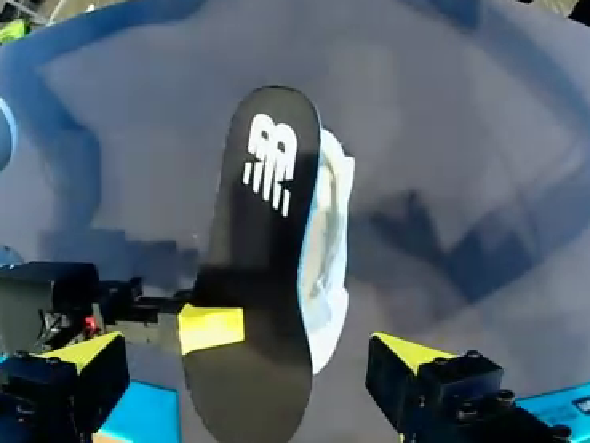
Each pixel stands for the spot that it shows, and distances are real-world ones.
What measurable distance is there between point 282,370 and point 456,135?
370mm

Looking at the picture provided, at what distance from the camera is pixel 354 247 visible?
1.384 feet

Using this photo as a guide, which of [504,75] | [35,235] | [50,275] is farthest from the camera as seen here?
[35,235]

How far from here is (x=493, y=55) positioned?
1.310ft

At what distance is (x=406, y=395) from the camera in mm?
82

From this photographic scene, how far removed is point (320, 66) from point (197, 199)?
9.65 inches

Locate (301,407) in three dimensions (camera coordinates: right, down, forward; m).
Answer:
(0.008, 0.125, 0.205)

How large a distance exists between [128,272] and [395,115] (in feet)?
1.419

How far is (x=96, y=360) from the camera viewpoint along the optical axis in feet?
0.254

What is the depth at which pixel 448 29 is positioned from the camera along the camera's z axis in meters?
0.404

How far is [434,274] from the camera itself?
0.414 meters

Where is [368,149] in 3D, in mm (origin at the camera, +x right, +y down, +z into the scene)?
(95, -90, 419)

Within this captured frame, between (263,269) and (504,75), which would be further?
(504,75)

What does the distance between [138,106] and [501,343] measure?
63.9cm

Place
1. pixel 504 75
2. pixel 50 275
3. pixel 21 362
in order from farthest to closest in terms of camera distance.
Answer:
1. pixel 504 75
2. pixel 50 275
3. pixel 21 362

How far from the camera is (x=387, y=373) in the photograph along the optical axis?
95 mm

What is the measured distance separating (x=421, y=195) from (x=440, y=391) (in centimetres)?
37.7

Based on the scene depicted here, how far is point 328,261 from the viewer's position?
327 millimetres

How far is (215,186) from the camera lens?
0.435 meters

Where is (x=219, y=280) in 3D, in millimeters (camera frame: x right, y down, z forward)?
(-45, 36, 199)

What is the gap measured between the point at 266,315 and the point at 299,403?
0.069m

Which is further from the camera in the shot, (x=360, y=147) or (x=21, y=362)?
(x=360, y=147)
